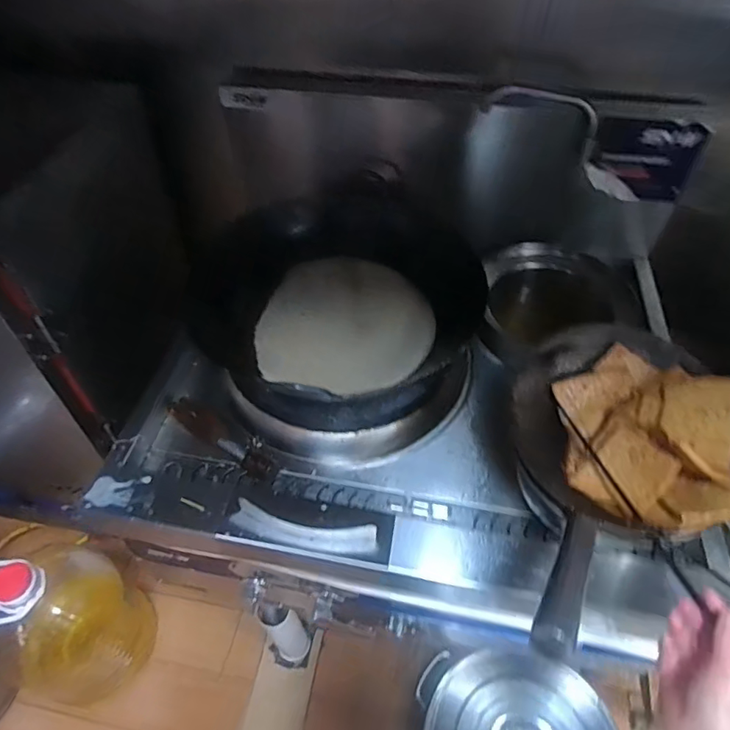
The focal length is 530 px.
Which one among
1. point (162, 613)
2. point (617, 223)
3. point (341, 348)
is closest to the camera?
point (341, 348)

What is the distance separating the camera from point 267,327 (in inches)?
35.39

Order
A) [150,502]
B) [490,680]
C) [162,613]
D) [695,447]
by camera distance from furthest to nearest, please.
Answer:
[162,613] > [490,680] > [150,502] > [695,447]

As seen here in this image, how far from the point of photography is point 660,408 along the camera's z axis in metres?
0.725

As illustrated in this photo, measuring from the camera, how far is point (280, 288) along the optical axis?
0.957 metres

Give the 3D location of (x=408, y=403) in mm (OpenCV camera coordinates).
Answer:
(69, 61, 853)

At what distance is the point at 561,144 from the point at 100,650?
1687mm

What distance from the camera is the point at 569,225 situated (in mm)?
1300

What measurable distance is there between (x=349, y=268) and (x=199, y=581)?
984 mm

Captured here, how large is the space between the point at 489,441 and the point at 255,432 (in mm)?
395

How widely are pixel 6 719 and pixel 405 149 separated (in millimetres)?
1834

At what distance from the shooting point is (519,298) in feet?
3.787

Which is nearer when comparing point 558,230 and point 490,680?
point 490,680

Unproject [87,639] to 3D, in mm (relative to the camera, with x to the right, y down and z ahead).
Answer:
(-700, 689, 1330)

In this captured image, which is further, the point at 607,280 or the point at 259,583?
the point at 607,280

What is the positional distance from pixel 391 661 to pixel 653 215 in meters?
1.242

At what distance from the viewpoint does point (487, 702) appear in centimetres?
102.4

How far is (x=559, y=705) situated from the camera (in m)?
1.008

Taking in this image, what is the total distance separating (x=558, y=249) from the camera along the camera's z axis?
1.073 m

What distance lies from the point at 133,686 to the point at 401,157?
1.650 m

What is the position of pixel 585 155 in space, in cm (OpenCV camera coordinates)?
(40.2, -38.4, 96.0)

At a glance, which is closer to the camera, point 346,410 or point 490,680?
point 346,410

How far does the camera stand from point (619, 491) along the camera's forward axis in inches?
26.75
